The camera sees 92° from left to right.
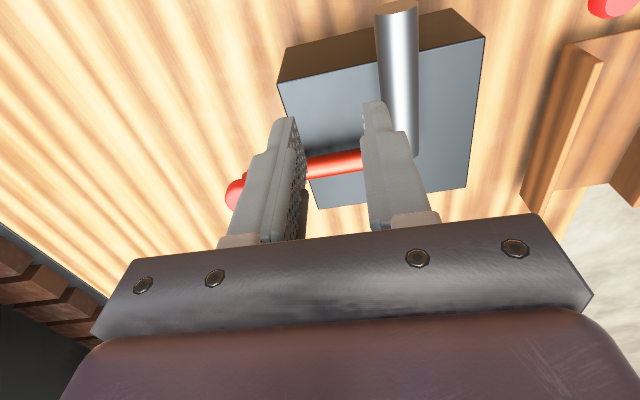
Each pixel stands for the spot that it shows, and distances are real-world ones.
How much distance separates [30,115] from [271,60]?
33.6 centimetres

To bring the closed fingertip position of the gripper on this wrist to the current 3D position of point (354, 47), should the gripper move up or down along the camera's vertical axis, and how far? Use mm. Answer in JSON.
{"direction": "up", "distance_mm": 108}

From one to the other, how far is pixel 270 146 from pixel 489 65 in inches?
13.55

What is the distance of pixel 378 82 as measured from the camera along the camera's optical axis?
26.2cm

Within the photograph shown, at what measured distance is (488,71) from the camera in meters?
0.363

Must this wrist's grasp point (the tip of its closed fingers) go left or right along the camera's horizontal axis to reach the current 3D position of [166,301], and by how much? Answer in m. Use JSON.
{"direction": "left", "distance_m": 0.039}

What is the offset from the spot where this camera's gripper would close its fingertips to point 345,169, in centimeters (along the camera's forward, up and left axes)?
(13.9, -0.3, -1.8)

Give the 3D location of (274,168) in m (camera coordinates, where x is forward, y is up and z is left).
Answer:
(0.114, 0.012, 0.017)

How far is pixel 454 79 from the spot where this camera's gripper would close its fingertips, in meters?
0.168

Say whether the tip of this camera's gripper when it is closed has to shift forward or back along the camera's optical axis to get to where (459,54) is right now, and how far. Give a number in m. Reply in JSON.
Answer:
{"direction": "forward", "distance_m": 0.095}

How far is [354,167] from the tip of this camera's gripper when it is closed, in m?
0.139

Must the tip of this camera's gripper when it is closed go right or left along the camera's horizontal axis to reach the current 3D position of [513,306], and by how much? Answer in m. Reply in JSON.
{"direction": "right", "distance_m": 0.026}

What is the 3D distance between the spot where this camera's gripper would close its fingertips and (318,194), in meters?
0.205

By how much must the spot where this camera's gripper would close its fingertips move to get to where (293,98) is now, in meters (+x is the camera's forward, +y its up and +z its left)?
(0.123, 0.058, 0.030)

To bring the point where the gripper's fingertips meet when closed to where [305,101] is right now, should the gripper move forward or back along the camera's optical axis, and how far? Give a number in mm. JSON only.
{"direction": "forward", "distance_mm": 125}

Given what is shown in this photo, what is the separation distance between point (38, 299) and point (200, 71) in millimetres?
2487

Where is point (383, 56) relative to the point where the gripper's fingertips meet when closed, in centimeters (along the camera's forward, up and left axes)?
(6.9, 7.0, -3.9)

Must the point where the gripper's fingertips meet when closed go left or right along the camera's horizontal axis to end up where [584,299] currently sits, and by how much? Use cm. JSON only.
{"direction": "right", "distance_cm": 3.6}

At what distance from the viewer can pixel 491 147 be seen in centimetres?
43.7

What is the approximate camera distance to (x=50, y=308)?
2.096 metres
